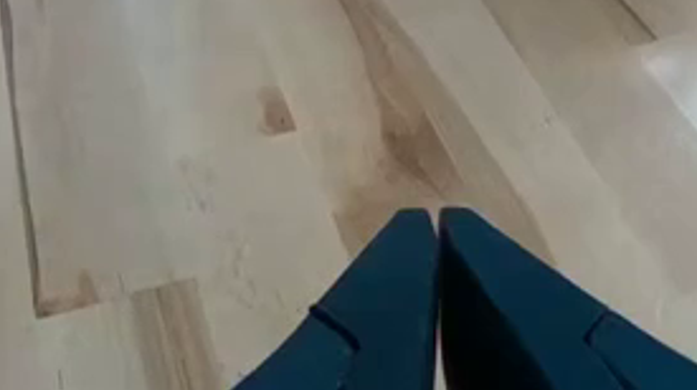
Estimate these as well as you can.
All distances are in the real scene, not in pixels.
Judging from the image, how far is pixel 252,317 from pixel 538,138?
4 inches
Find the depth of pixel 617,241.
10 inches
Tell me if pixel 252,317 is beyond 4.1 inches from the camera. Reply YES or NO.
YES
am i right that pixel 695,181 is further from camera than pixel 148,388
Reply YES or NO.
YES
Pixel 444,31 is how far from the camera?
12 inches
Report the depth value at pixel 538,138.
11 inches
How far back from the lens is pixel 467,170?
11 inches
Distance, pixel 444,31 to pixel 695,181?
4 inches
